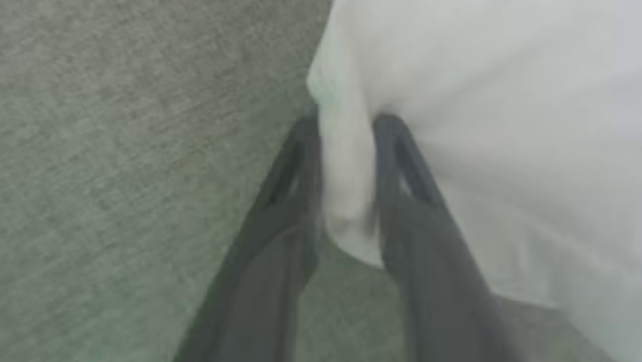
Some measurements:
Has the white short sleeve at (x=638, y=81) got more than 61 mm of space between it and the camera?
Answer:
Yes
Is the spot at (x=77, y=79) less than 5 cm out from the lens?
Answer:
No
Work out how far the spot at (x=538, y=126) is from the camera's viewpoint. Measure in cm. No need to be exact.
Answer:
9 cm
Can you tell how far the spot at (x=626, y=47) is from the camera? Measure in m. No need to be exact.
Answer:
0.09 m
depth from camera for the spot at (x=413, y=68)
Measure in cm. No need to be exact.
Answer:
9 cm
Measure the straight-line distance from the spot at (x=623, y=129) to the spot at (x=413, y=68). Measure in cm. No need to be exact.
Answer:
4 cm
